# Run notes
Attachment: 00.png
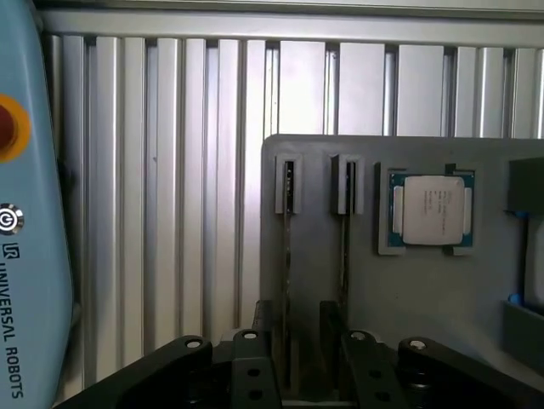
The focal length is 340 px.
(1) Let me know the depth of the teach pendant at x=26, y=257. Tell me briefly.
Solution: Maybe 186 mm.
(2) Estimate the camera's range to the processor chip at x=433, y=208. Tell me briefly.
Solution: That's 204 mm.
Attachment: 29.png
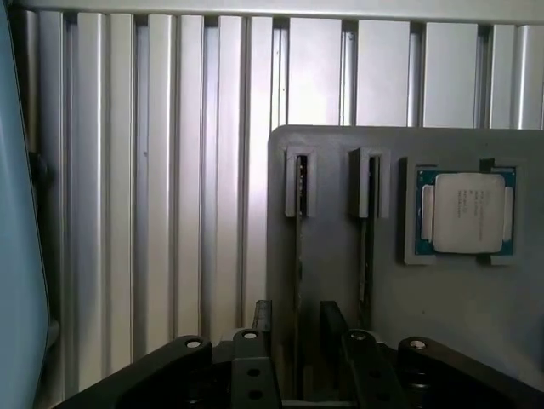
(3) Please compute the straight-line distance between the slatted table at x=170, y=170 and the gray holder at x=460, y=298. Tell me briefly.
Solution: It comes to 183 mm.
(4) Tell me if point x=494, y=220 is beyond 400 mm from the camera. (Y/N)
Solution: N
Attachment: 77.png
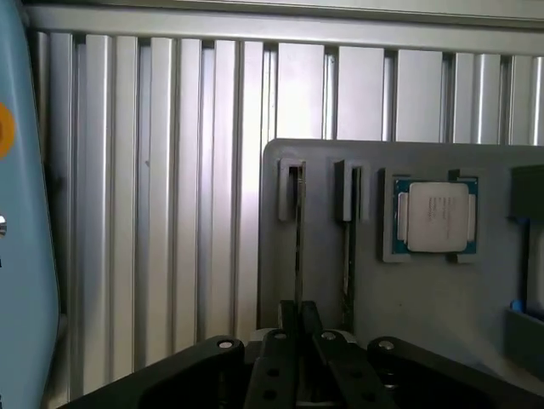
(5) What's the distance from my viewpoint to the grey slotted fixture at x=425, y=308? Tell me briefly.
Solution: Looks like 214 mm.
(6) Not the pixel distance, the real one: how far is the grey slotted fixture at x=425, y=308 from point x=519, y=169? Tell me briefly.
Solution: roughly 105 mm
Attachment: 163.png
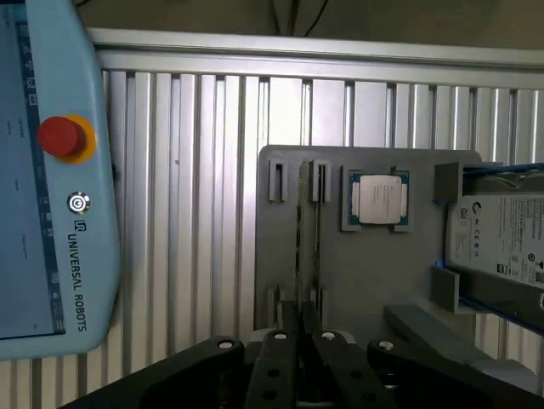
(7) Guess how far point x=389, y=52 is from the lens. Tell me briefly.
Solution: It's about 309 mm away.
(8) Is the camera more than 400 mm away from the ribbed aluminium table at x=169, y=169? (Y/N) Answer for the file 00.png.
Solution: N
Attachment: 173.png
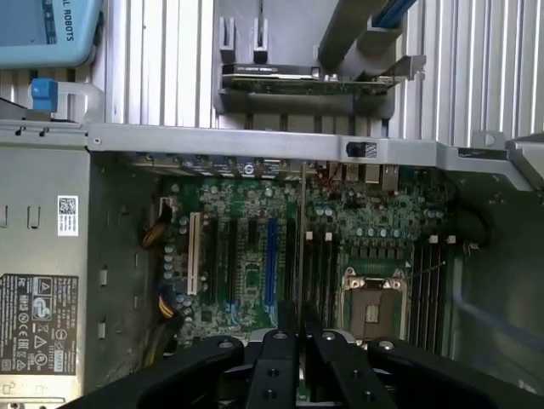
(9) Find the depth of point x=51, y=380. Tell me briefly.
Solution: Depth: 214 mm.
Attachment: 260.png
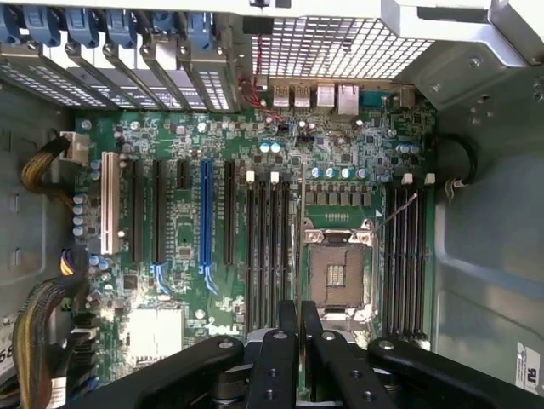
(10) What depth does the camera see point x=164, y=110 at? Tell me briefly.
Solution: 292 mm from the camera.
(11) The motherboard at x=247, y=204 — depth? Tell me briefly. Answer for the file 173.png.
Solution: It's about 365 mm away.
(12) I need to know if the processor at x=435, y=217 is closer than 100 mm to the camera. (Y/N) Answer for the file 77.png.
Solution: N
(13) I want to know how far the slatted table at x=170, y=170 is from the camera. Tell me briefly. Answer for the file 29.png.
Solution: The slatted table at x=170, y=170 sits about 196 mm away.
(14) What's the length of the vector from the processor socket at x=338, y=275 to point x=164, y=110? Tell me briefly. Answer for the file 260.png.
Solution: Straight line: 212 mm.
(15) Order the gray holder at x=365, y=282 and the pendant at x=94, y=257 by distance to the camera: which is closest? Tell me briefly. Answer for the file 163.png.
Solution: That would be the pendant.
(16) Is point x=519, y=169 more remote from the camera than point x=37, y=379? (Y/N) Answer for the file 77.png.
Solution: Y
